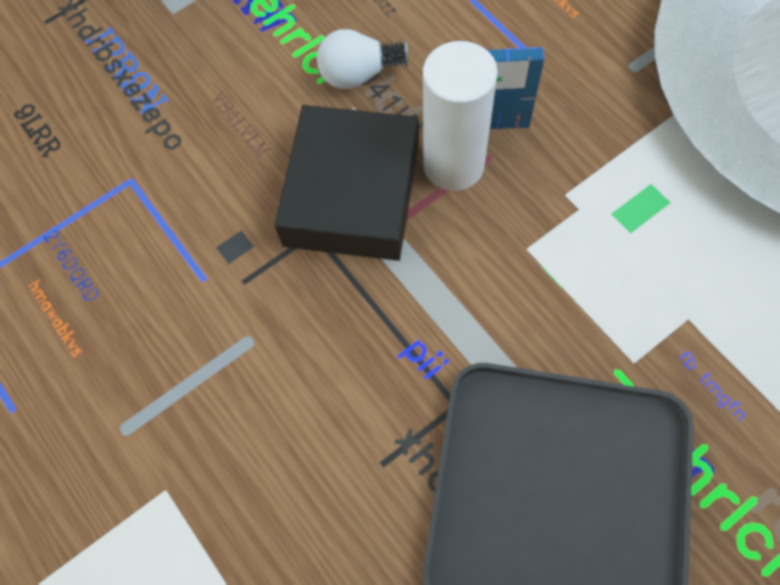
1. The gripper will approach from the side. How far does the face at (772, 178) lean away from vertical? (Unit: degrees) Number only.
72
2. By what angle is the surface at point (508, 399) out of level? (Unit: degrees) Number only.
0
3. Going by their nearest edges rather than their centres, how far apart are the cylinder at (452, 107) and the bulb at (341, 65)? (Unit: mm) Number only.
48
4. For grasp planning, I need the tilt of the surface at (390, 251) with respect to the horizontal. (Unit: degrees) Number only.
90
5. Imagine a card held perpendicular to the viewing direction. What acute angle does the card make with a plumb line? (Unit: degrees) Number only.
68
